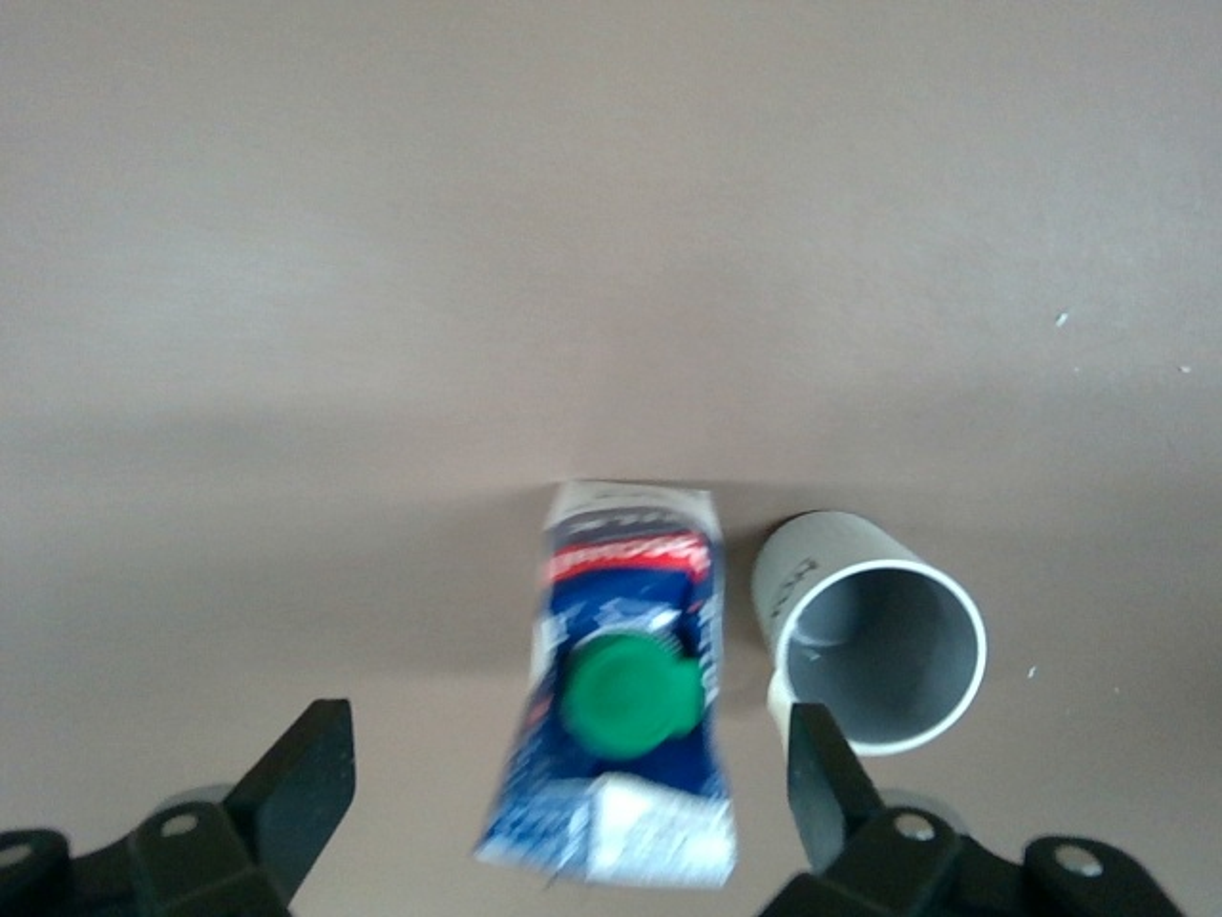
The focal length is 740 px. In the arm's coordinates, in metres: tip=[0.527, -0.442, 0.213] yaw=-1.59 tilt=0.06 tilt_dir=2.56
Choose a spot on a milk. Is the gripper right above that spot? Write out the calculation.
Milk: at (623, 763)
Going straight down, the gripper lands at: (581, 689)
Error right in the image ≈ 0.010 m
Error up in the image ≈ -0.021 m
Image right, in the arm's axes = (cos(yaw), sin(yaw)) = (cos(-1.59), sin(-1.59)) = (-0.019, -1.000)
Image up, in the arm's axes = (-sin(yaw), cos(yaw)) = (1.000, -0.019)
Move = error right * image right + error up * image up = 0.010 * (-0.019, -1.000) + (-0.021) * (1.000, -0.019) = (-0.021, -0.010) m
Target = tip + move = (0.527, -0.442) + (-0.021, -0.010) = (0.506, -0.452) m
Distance to move = sqrt((-0.021)^2 + (-0.010)^2) = 0.023 m
Lined up (within 0.02 m)? 0.023 >= 0.02, so no
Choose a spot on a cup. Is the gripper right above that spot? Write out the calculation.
Cup: at (875, 635)
Going straight down, the gripper lands at: (581, 689)
Error right in the image ≈ 0.131 m
Error up in the image ≈ -0.051 m (as if seen from straight overhead; perspective puts the point's pixel above the landing spot)
Image right, in the arm's axes = (cos(yaw), sin(yaw)) = (cos(-1.59), sin(-1.59)) = (-0.019, -1.000)
Image up, in the arm's axes = (-sin(yaw), cos(yaw)) = (1.000, -0.019)
Move = error right * image right + error up * image up = 0.131 * (-0.019, -1.000) + (-0.051) * (1.000, -0.019) = (-0.053, -0.130) m
Target = tip + move = (0.527, -0.442) + (-0.053, -0.130) = (0.474, -0.572) m
Distance to move = sqrt((-0.053)^2 + (-0.130)^2) = 0.140 m
Lined up (within 0.02 m)? 0.140 >= 0.02, so no
